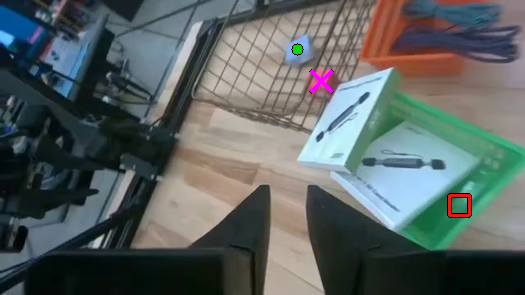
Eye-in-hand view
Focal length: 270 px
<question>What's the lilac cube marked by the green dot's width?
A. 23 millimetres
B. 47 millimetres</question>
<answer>B</answer>
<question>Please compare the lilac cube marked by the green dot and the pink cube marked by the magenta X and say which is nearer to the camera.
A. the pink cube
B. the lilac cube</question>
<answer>A</answer>
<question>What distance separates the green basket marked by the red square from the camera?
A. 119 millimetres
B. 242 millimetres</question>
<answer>B</answer>
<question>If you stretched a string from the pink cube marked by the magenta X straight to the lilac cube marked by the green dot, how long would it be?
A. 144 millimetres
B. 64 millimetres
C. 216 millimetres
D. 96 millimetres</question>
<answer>D</answer>
